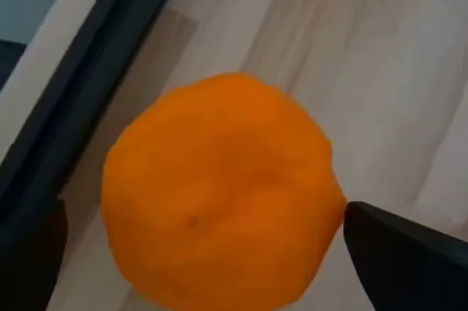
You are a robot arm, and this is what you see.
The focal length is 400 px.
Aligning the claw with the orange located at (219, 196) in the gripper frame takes 0.0 cm right and 1.0 cm up.
